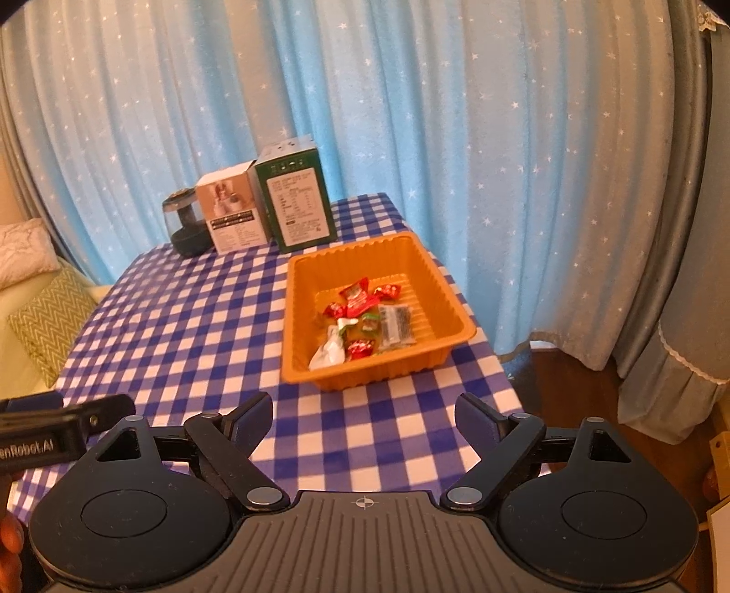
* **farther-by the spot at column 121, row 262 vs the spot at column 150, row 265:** 44 cm
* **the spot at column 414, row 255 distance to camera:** 53 cm
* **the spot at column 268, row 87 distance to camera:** 70 cm
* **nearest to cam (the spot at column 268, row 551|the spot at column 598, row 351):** the spot at column 268, row 551
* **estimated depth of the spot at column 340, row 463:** 33 cm
